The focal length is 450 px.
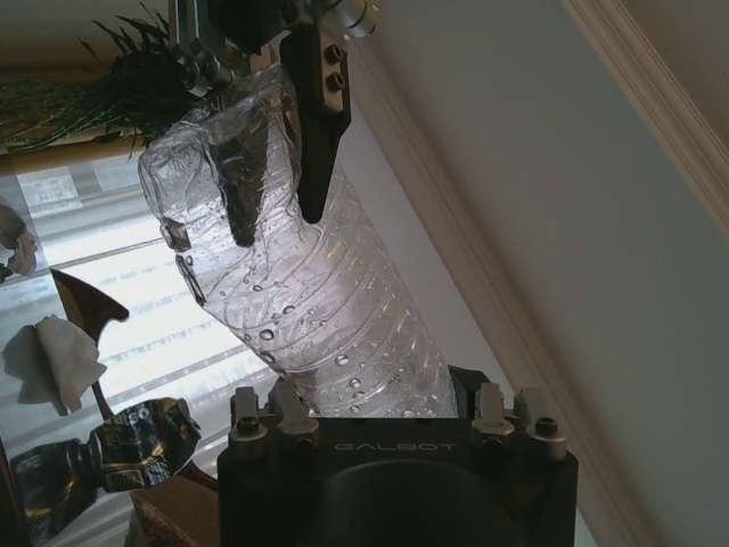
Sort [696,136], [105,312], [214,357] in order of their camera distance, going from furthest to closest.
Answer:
[214,357]
[105,312]
[696,136]

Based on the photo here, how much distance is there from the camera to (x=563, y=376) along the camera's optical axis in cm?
207.9

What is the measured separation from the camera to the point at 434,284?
226.2cm

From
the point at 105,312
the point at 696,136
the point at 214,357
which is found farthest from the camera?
the point at 214,357

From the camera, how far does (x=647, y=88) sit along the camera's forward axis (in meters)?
1.463

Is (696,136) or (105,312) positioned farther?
(105,312)

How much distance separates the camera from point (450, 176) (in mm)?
2268

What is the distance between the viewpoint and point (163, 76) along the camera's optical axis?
6.706ft

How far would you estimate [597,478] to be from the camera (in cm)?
196.4

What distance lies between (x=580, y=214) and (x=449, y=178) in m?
0.702

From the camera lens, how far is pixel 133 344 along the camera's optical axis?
92.17 inches

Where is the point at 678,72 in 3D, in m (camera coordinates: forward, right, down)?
(1.457, 1.049, -0.673)

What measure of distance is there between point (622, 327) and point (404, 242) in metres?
1.080

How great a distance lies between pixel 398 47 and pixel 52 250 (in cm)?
209.3

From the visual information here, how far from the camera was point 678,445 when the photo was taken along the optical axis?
1.735 m

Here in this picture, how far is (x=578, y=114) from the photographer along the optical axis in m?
1.655

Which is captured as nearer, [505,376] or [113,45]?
[505,376]

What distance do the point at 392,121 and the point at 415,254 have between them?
2.330 feet

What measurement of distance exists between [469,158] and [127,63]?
64.81 inches

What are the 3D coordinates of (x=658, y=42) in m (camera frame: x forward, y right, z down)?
(1.488, 1.006, -0.787)

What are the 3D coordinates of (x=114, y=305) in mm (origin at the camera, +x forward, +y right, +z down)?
(1835, -1016, 123)

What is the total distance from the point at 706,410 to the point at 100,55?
3516mm

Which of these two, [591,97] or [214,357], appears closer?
[591,97]
